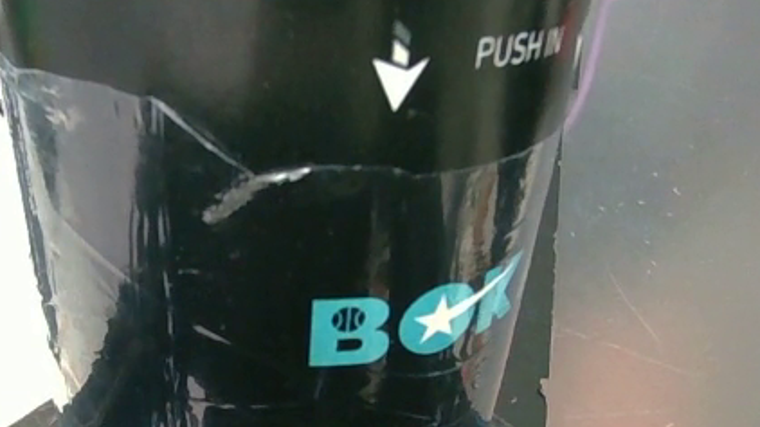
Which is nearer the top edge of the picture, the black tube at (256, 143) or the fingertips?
the black tube at (256, 143)

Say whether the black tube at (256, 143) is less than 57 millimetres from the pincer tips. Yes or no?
no

